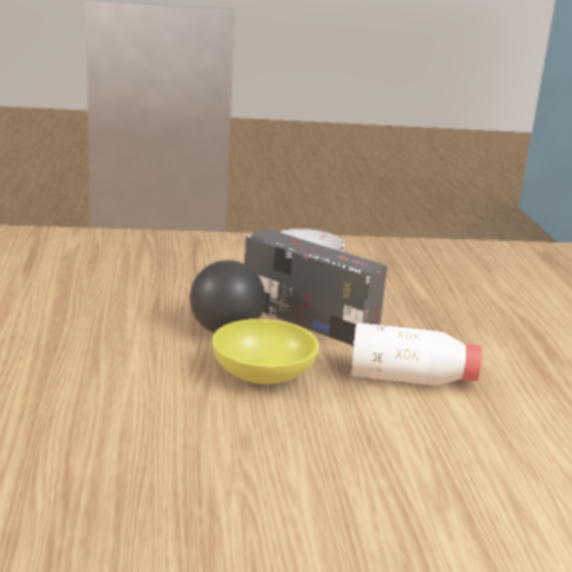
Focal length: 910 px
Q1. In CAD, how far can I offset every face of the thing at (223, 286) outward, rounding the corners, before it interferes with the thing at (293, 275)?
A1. 0.9 inches.

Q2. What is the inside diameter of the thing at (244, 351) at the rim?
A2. 3.2 inches.

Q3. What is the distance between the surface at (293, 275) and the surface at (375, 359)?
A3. 5.3 inches.

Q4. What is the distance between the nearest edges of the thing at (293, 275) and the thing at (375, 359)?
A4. 1.0 inches.

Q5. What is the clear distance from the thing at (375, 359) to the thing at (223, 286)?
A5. 3.4 inches.

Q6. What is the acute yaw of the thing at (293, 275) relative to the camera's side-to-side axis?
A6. 36°.

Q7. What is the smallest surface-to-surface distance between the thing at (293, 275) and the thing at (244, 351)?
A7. 2.1 inches.

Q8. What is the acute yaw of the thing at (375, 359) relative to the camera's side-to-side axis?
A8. 7°.

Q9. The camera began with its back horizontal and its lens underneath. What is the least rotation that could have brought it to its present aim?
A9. 68°.

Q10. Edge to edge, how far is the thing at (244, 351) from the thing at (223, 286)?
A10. 0.3 inches.

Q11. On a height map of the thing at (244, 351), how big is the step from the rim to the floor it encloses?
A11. 1.0 inches.

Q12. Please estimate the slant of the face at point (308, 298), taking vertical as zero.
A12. 0°.

